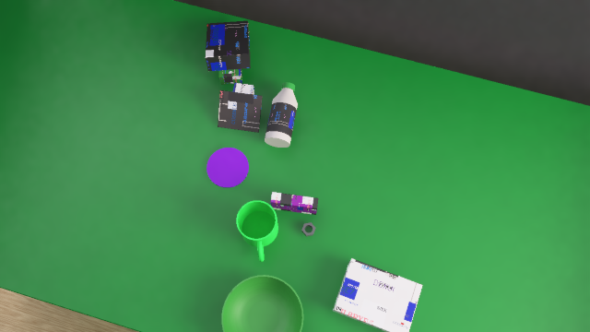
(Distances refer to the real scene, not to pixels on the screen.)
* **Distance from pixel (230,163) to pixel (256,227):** 6.1 inches
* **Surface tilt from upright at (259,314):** 90°
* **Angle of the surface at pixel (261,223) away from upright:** 90°
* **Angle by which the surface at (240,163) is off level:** 0°
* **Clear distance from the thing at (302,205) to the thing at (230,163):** 3.1 inches
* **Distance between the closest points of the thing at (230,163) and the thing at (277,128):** 2.1 inches
